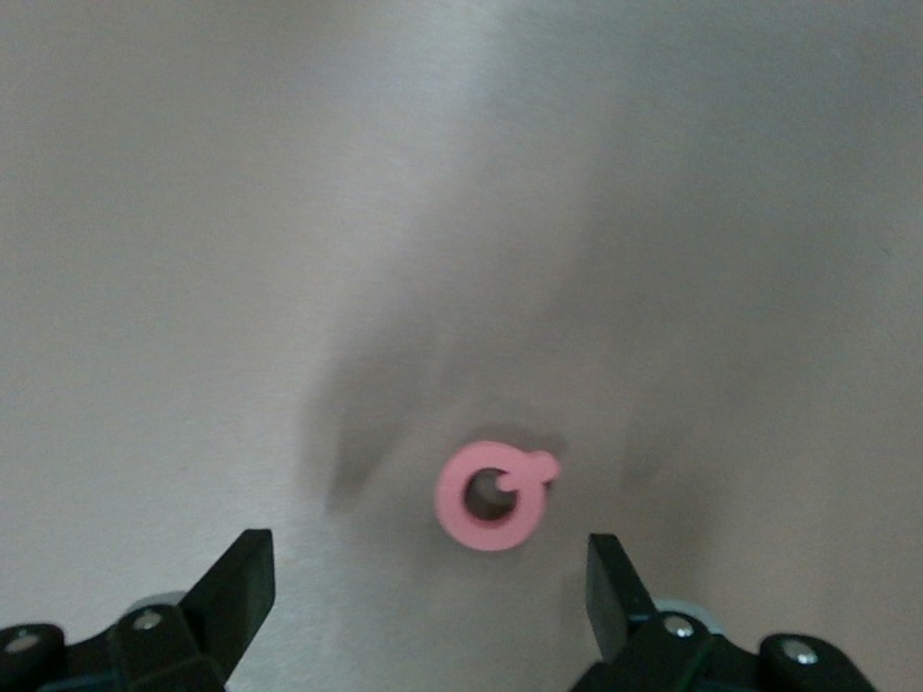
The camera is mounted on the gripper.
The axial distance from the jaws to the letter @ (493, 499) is 13 millimetres.
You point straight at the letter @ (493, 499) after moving 19 millimetres to the right and 15 millimetres up.
